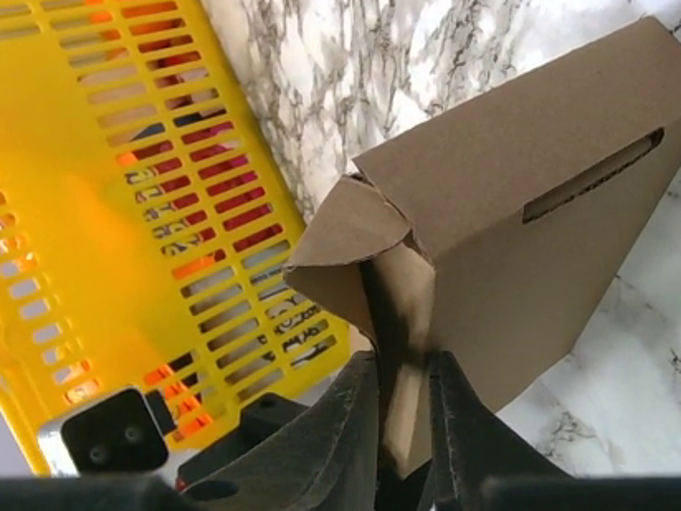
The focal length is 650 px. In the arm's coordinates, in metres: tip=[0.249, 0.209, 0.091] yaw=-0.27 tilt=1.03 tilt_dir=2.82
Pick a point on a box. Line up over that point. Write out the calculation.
Box: at (480, 237)
Spot straight below the gripper: (497, 323)
Gap right in the image ≈ 0.009 m, ignoring height (the point only appears left of the landing spot because of the viewpoint)
Gap up in the image ≈ 0.043 m
Image right, in the arm's axes = (cos(yaw), sin(yaw)) = (cos(-0.27), sin(-0.27)) = (0.964, -0.267)
Image up, in the arm's axes = (-sin(yaw), cos(yaw)) = (0.267, 0.964)
Move = gap right × image right + gap up × image up = 0.009 × (0.964, -0.267) + 0.043 × (0.267, 0.964) = (0.020, 0.039) m
Target = tip + move = (0.249, 0.209) + (0.020, 0.039) = (0.269, 0.248) m
Length of the move = √(0.020² + 0.039²) = 0.044 m
Lined up before moving (within 0.02 m)? 0.044 ≥ 0.02, so no
